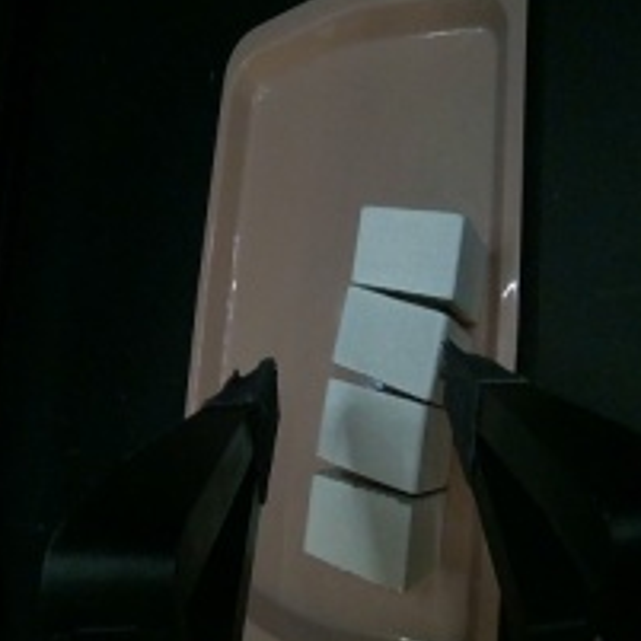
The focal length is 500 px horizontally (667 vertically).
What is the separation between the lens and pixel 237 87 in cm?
24.4

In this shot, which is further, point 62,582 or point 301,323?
point 301,323

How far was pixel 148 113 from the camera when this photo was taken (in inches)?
11.72

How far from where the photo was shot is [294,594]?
20.0cm

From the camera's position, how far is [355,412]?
158 mm

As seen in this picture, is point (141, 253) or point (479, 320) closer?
point (479, 320)

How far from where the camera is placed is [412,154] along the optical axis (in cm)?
19.3

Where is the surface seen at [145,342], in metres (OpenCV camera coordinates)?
(-0.094, 0.009, 0.271)

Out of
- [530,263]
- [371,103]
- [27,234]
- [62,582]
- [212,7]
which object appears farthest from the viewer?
[27,234]

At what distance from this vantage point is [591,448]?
0.087m

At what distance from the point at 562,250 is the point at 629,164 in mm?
27

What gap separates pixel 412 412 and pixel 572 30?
11.3 centimetres

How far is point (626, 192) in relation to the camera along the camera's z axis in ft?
0.494

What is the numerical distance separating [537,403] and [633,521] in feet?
0.110

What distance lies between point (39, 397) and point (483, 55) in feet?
0.974

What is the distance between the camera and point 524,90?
166 mm

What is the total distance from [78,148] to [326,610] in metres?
0.276

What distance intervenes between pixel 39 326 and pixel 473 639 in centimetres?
29.9

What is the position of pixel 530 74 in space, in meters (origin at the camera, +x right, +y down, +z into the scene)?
(0.074, -0.065, 0.172)

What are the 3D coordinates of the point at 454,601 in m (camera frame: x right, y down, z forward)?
(0.045, 0.070, 0.165)

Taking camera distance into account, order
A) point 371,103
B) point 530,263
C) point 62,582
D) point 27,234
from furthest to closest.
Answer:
1. point 27,234
2. point 371,103
3. point 530,263
4. point 62,582

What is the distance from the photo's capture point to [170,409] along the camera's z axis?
25.3 centimetres

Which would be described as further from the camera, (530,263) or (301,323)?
(301,323)
